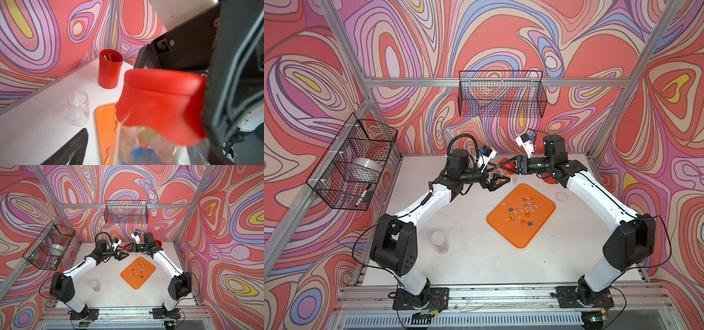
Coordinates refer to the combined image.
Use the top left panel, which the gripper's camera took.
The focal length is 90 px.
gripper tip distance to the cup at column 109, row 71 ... 0.34 m
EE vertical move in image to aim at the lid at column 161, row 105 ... up
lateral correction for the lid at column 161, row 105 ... right
